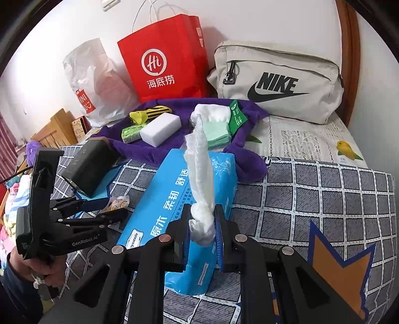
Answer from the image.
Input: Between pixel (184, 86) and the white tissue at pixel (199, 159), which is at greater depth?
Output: pixel (184, 86)
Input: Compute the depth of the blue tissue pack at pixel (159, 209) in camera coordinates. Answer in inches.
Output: 5.5 inches
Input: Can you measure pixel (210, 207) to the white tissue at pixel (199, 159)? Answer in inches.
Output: 1.4 inches
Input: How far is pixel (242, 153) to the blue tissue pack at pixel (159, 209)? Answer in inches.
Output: 5.3 inches
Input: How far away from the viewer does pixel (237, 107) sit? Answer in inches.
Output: 11.6 inches
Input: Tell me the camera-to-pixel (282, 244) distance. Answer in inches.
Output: 5.7 inches
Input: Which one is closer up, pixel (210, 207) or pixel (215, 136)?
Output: pixel (210, 207)
